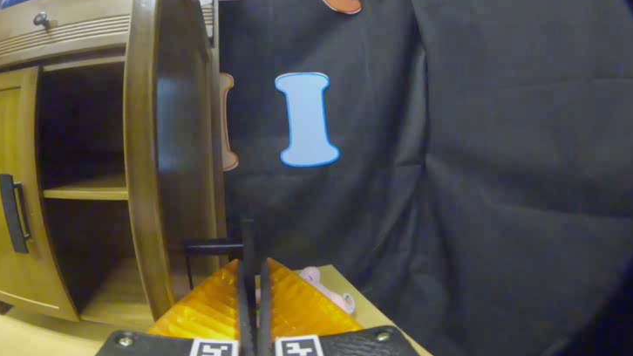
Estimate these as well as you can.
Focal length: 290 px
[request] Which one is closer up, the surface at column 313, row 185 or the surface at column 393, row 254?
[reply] The surface at column 313, row 185
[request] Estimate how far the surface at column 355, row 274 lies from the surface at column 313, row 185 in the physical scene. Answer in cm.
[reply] 42.2 cm
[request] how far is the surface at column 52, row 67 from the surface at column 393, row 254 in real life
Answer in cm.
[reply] 113.9 cm
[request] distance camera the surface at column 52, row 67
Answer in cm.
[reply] 23.9 cm
